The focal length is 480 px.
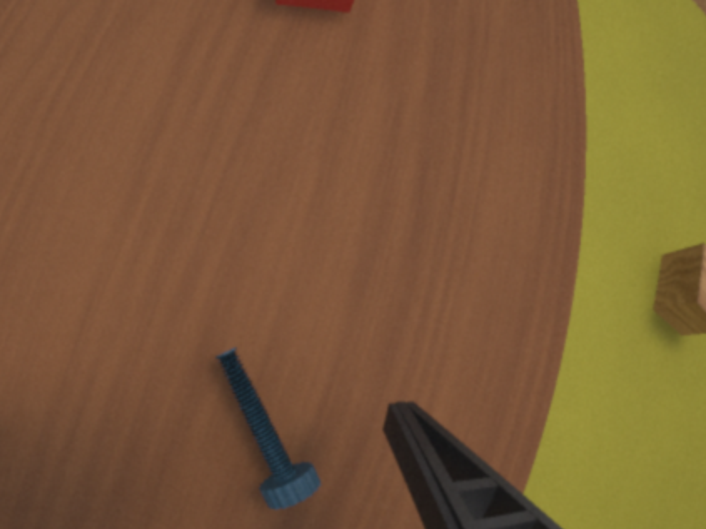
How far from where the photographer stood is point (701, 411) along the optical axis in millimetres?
168

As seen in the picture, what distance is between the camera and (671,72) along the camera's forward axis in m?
0.203

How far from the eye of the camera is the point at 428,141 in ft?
0.475

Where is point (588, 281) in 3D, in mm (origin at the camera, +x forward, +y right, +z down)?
(156, 84, 5)

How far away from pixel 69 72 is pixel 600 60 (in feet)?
0.685

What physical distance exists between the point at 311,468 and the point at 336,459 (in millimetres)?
14

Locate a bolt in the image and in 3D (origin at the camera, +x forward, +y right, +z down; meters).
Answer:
(286, 476), at (0.105, -0.014, 0.050)

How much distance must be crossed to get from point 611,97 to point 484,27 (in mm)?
65

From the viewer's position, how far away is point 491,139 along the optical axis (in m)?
0.152

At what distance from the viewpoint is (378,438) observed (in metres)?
0.124

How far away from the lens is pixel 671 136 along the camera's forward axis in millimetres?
190

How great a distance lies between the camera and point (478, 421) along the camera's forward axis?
13.3 centimetres

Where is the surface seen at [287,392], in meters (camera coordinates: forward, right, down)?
(0.119, -0.016, 0.033)

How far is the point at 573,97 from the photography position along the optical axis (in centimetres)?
16.9
